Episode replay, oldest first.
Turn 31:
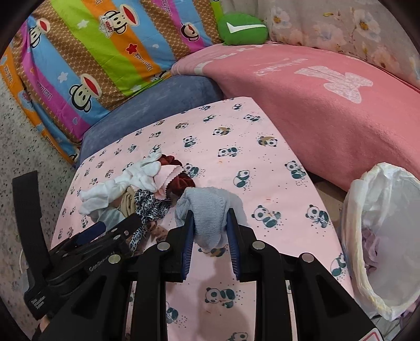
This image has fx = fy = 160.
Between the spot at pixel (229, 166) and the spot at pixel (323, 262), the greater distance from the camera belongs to the spot at pixel (229, 166).
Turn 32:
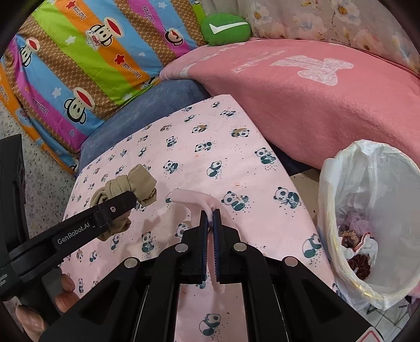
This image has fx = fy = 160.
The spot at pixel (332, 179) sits 160 mm from the camera.
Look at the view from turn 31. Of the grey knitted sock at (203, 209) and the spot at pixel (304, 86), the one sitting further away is the spot at pixel (304, 86).
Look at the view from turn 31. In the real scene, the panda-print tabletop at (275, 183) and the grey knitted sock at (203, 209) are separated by 146 mm, point to point.
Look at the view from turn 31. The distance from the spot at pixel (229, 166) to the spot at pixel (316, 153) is 268 mm.
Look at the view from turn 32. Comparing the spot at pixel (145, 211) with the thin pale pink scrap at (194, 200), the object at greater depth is the spot at pixel (145, 211).
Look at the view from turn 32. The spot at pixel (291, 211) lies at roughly 179 mm from the camera.
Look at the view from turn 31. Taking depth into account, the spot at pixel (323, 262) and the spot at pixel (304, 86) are 367 mm apart.
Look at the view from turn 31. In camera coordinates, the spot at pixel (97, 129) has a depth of 640 mm.
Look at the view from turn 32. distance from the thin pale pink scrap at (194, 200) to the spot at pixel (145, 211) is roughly 177 mm
